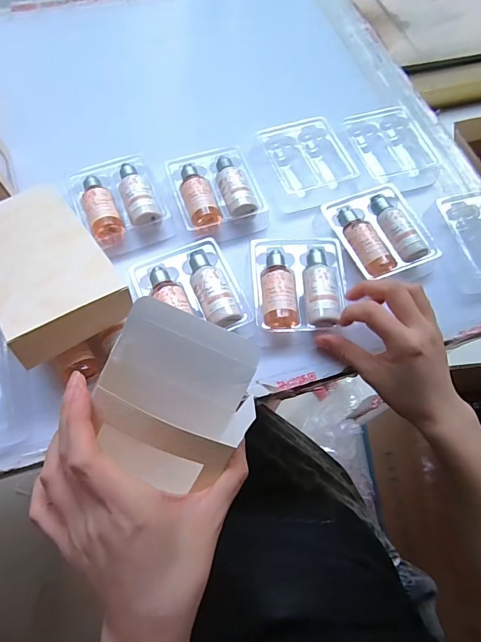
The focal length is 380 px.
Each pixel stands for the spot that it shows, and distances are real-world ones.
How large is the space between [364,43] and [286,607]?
2.251 feet

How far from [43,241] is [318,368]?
0.255 meters

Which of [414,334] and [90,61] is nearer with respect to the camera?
[414,334]

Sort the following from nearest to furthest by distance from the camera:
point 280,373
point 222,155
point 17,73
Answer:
1. point 280,373
2. point 222,155
3. point 17,73

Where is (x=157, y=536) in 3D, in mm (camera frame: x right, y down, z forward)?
(-43, 113, 200)

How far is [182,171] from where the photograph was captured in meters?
0.403

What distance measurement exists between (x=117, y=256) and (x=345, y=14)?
517 mm

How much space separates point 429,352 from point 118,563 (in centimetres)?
24.6

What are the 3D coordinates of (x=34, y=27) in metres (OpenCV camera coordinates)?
(-0.291, -0.414, 0.538)

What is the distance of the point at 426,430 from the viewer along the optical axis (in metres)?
0.304

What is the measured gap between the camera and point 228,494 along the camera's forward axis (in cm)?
22.9

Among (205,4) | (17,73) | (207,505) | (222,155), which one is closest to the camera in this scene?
(207,505)

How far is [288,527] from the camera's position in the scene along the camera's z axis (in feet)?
1.210

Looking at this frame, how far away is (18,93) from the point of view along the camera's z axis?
1.665 ft

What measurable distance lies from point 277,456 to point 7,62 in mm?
626

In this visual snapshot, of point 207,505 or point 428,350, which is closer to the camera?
point 207,505

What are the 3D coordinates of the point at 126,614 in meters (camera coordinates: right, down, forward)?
(-0.060, 0.154, 0.200)

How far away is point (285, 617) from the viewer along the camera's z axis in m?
0.330

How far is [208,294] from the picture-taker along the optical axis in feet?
1.089

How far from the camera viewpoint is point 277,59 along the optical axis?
558 mm

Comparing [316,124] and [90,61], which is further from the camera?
[90,61]

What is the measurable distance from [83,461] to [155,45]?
0.614 m

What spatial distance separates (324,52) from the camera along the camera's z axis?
54.2cm
